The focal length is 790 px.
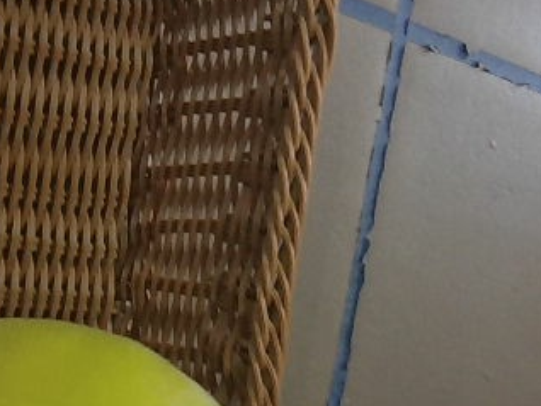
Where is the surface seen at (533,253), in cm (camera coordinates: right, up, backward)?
(14.8, -2.9, -46.4)

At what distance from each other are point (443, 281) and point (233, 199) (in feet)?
0.588

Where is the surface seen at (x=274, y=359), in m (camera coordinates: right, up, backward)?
(0.001, -0.054, -0.275)

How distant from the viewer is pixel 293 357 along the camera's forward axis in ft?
1.203

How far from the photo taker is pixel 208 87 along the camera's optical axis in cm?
29.0

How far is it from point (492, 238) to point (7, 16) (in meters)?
0.287

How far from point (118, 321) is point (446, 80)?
0.216 metres

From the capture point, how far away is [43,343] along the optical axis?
0.133 meters

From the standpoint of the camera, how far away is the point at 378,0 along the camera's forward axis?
1.254 feet

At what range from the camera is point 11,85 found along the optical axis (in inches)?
10.62

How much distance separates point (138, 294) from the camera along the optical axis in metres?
0.296

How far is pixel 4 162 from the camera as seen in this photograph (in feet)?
0.891

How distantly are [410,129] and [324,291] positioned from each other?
0.093 m

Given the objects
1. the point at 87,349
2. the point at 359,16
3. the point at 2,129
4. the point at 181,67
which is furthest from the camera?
the point at 359,16

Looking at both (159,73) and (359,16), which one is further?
(359,16)

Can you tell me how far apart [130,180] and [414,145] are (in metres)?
0.164

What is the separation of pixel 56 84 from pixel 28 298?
0.078 metres

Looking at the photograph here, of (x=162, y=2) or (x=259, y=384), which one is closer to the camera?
(x=259, y=384)

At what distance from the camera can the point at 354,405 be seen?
1.284 feet

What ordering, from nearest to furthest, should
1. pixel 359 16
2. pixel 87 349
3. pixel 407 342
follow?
pixel 87 349, pixel 359 16, pixel 407 342

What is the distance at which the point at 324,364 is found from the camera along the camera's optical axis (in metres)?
0.378

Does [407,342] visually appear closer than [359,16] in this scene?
No

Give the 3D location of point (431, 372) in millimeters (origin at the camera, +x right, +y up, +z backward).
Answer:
(83, -88, -422)
